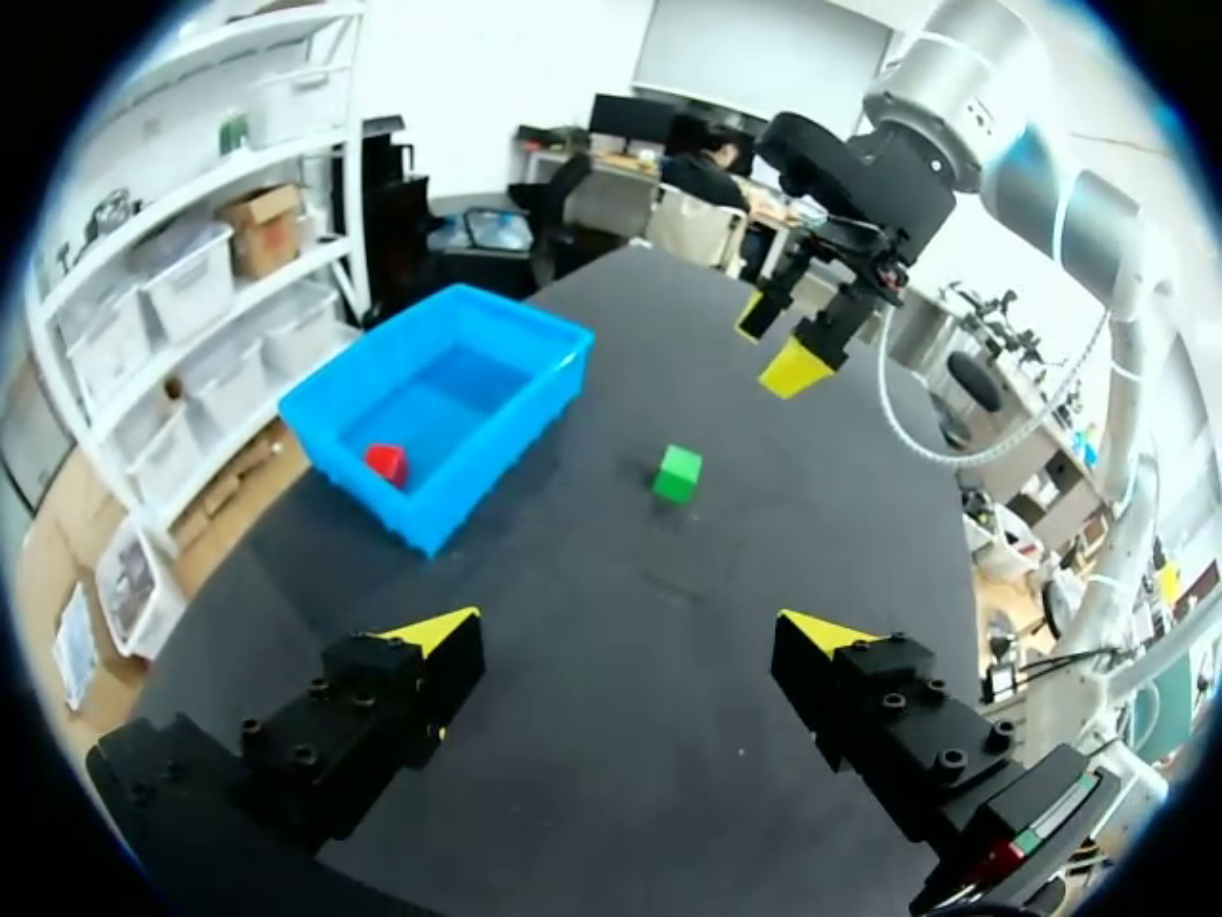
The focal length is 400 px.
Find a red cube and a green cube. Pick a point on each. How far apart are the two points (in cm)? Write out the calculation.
Red cube: at (388, 459), depth ≈ 25.5 cm
Green cube: at (676, 478), depth ≈ 31.8 cm
Difference in the image plane ≈ 21.2 cm
Depth difference = 31.8 - 25.5 = 6.3 cm
Straight-line distance = sqrt(difference in the image plane^2 + depth difference^2) = sqrt(21.2^2 + 6.3^2) = 22.1 cm
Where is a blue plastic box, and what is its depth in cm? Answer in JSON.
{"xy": [468, 373], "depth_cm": 37.8}
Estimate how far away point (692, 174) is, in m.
1.546
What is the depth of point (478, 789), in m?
0.161
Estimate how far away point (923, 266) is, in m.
2.005
